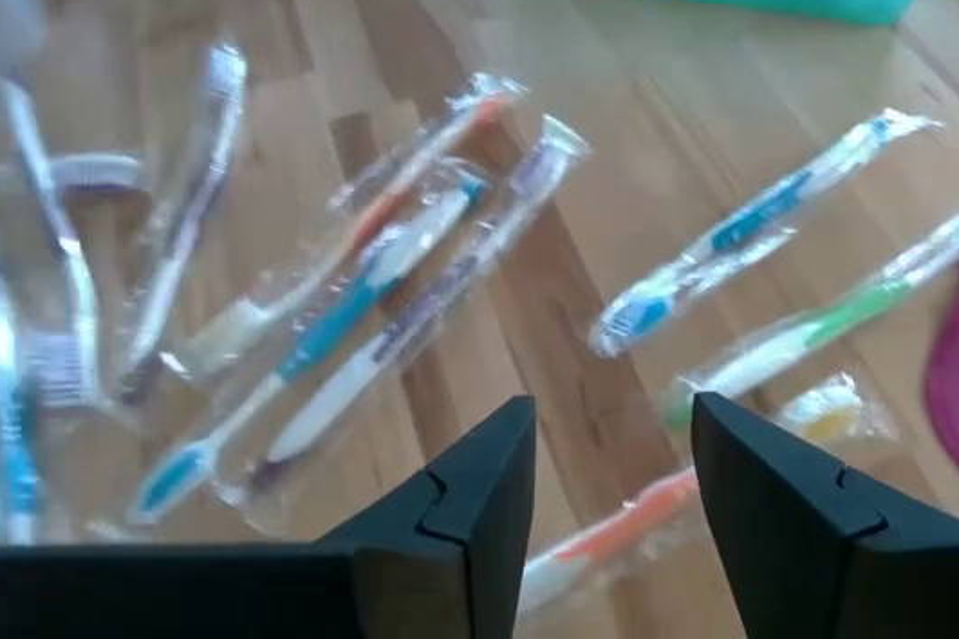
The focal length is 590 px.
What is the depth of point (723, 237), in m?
0.258
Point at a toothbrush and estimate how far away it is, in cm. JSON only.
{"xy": [177, 477], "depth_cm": 20.3}
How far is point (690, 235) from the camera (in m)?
0.264
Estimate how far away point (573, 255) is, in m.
0.259
